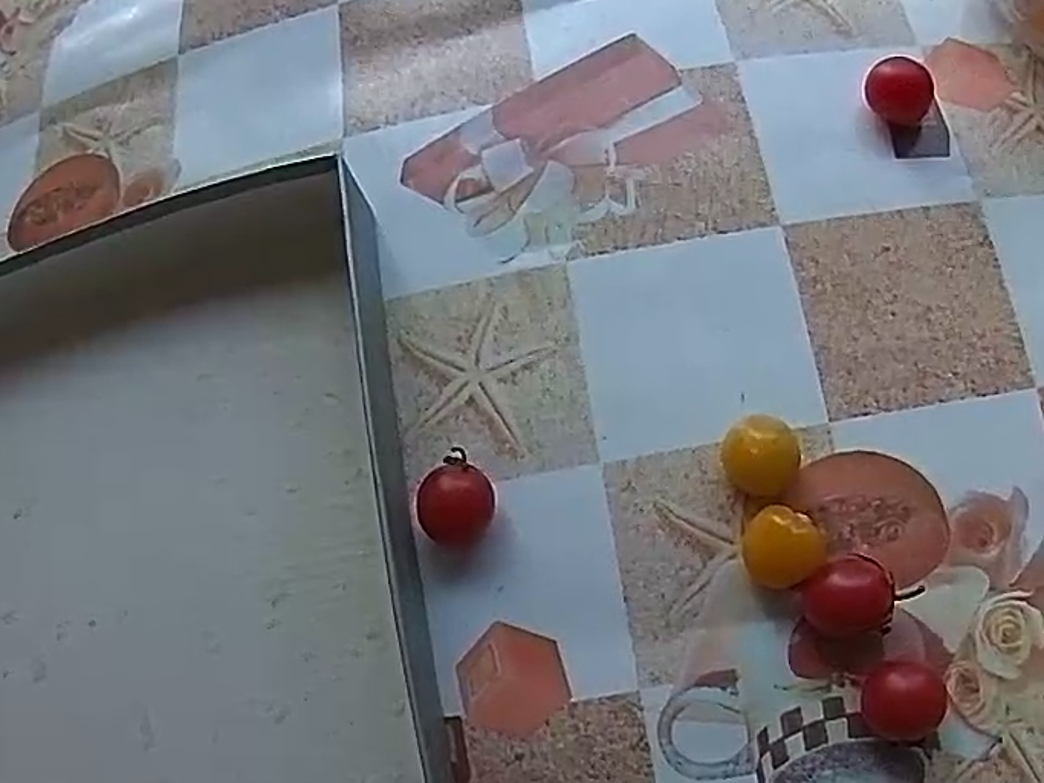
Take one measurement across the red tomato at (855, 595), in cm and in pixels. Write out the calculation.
Real size: about 2.5 cm
Edge pixels: (800, 595), (893, 595)
Size in the image = 893 - 800 = 93 px
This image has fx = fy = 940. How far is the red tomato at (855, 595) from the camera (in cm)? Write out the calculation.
Distance = focal length * real size / size in the image = 940 * 2.5 / 93 = 25.3 cm
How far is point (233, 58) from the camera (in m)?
0.296
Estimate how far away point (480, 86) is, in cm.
28.8
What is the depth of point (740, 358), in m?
0.269
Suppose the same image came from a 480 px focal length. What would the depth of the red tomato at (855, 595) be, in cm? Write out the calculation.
Distance = focal length * real size / size in the image = 480 * 2.5 / 93 = 12.9 cm
